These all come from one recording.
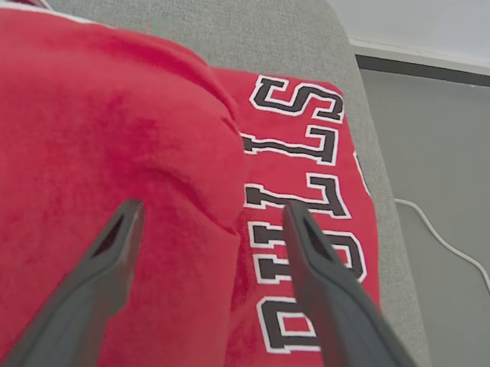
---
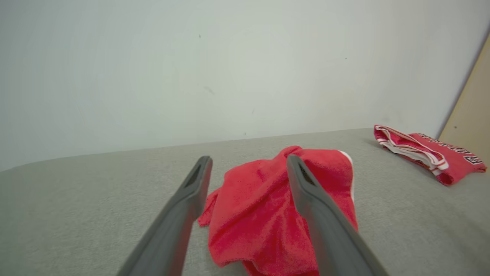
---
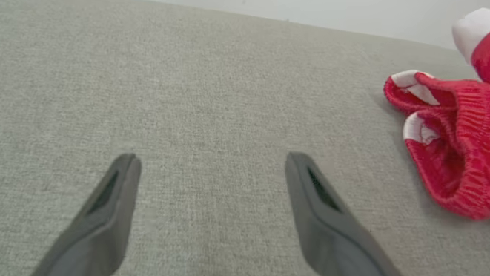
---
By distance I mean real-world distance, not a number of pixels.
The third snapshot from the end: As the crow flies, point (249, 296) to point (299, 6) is 0.270 m.
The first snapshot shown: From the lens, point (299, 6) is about 0.327 m away.
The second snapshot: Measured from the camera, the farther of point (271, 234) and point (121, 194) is point (121, 194).
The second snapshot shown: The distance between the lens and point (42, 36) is 0.463 m.
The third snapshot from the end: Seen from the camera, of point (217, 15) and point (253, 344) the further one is point (217, 15).
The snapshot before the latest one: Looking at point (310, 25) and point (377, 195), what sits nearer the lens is point (377, 195).
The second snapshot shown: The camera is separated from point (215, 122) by 0.687 m.
